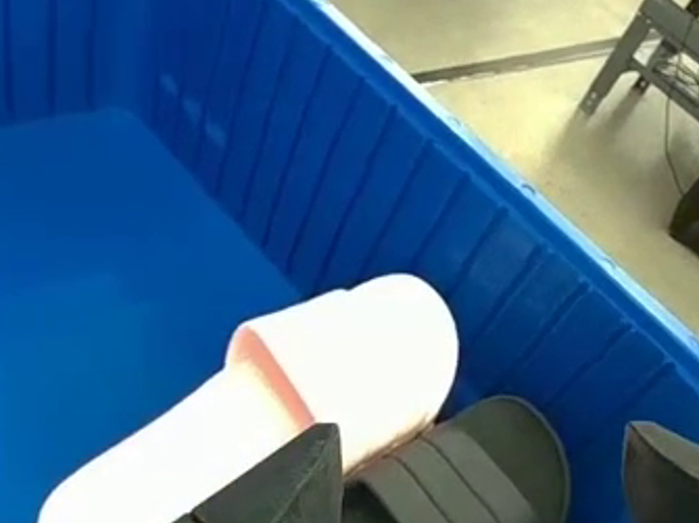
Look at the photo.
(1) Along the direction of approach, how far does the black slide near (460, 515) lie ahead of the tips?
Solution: ~0.185 m
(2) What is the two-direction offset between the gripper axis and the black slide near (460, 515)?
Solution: 0.001 m to the right, 0.144 m down
